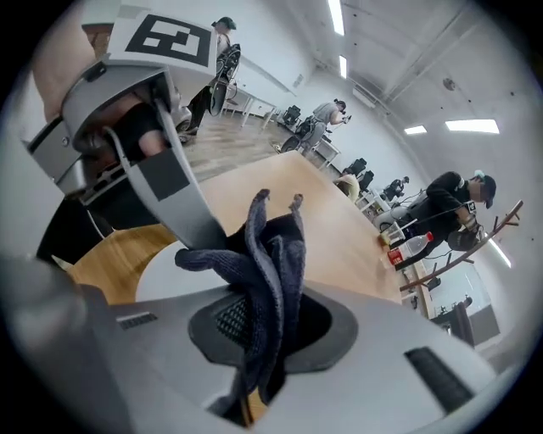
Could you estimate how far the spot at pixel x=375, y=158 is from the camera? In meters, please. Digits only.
3.72

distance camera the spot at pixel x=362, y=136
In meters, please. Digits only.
3.57

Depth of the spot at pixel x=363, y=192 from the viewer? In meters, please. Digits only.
4.19

